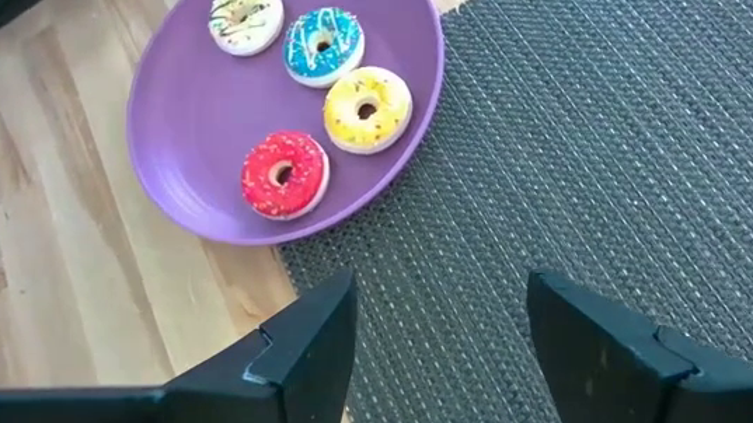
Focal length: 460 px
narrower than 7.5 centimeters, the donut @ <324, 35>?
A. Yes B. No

A.

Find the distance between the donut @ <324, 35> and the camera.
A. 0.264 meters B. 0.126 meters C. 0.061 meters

A.

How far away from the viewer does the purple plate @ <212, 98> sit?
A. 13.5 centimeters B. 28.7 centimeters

B.

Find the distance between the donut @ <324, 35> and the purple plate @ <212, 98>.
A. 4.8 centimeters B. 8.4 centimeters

B.

